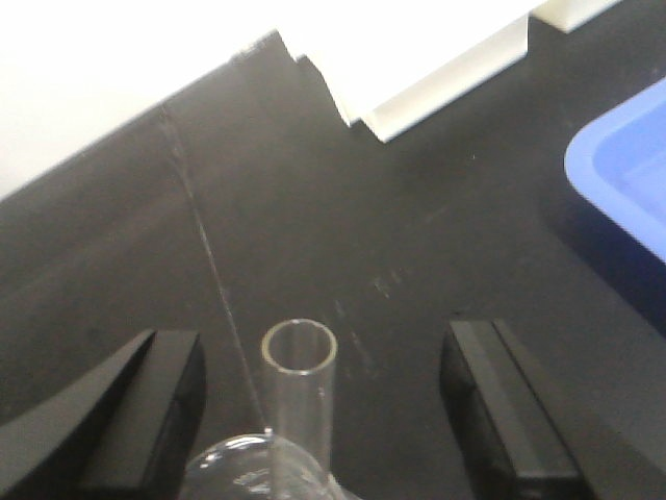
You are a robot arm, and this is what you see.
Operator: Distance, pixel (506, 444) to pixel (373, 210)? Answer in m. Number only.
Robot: 0.295
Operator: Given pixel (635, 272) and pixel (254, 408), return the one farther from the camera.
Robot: pixel (254, 408)
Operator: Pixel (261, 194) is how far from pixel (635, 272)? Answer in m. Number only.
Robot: 0.274
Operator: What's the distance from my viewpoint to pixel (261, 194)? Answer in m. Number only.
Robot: 0.433
